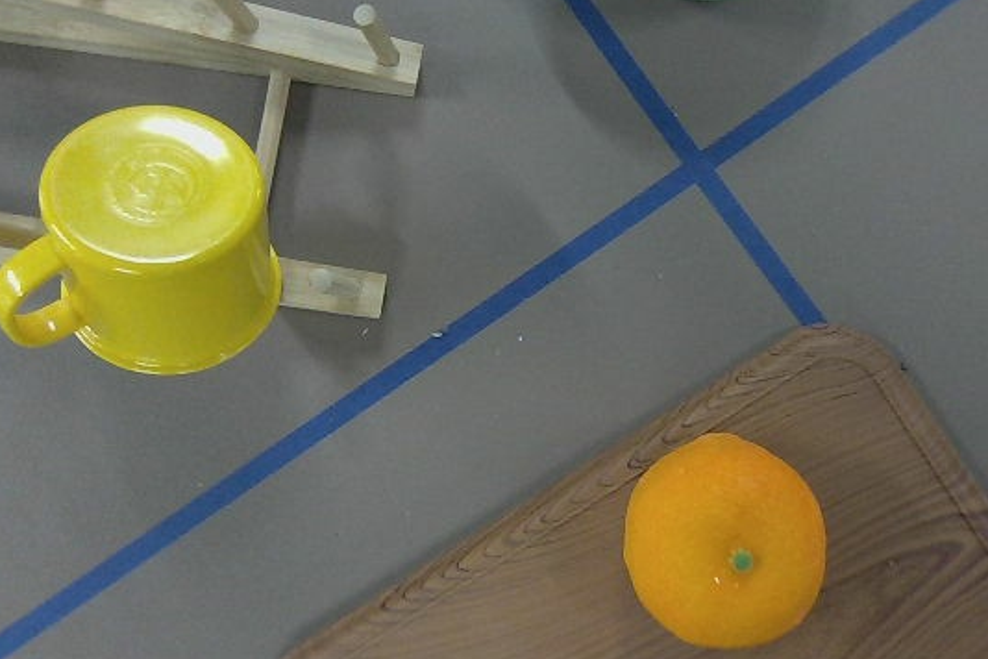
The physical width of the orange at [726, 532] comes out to 7 centimetres.
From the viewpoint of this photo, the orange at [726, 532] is 29 centimetres away.
